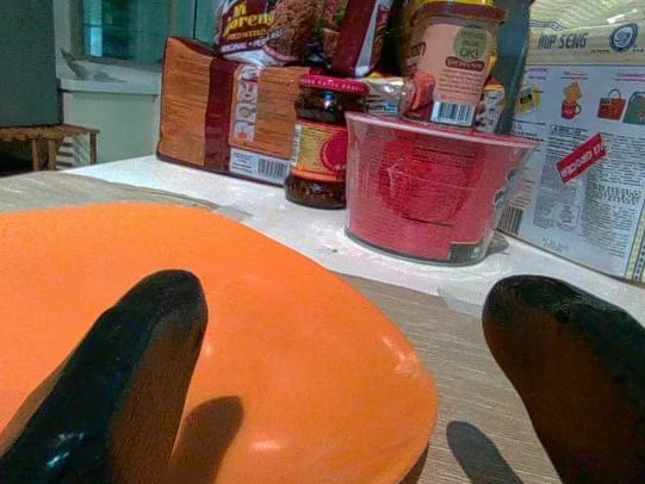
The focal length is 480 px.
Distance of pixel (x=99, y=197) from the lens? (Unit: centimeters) 34.5 centimeters
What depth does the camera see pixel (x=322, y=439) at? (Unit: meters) 0.121 meters
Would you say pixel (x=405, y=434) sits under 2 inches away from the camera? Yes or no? No
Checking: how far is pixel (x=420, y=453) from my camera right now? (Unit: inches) 4.4 inches
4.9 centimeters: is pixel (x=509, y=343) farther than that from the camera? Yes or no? Yes
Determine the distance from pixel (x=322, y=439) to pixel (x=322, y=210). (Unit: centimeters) 31.0 centimeters
